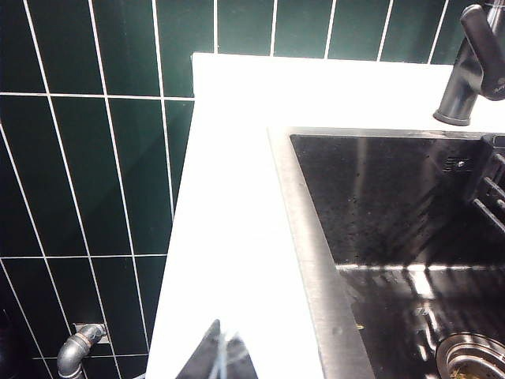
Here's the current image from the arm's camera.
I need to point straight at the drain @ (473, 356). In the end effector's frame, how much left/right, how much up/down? Right 261 mm, down 298 mm
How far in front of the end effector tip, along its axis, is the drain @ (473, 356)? Around 214 mm
